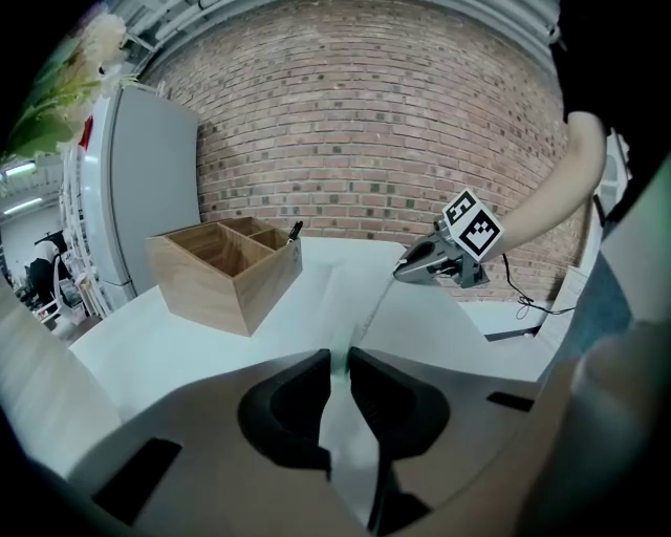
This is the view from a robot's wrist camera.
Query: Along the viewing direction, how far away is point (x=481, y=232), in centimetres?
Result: 17.4 centimetres
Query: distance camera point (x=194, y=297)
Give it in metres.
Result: 0.146 metres
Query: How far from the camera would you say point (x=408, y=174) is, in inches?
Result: 25.7 inches
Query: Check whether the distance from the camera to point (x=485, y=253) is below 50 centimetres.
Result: yes
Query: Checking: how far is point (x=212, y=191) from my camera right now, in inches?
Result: 29.0 inches
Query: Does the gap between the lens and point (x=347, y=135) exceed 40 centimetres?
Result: yes
